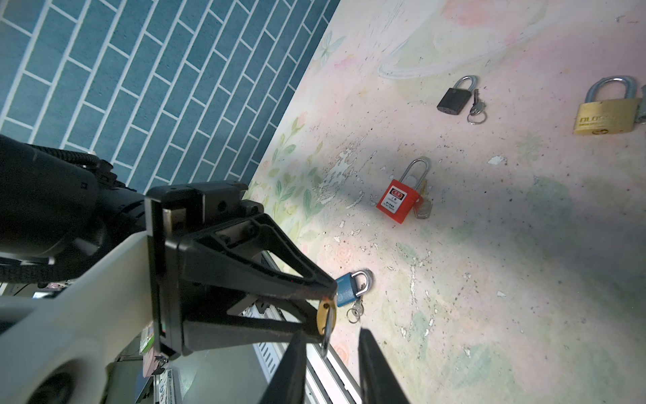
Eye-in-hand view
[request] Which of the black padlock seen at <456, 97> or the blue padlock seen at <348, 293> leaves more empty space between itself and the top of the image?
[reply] the blue padlock
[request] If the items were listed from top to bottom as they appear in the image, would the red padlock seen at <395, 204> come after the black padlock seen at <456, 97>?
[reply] yes
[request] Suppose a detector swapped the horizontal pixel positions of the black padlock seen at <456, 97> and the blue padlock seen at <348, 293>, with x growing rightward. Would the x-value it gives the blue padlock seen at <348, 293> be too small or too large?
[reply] too large
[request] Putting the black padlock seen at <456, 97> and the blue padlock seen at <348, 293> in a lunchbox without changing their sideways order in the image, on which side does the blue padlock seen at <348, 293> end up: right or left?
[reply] left
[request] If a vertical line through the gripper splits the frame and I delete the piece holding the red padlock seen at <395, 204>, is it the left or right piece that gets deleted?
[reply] right
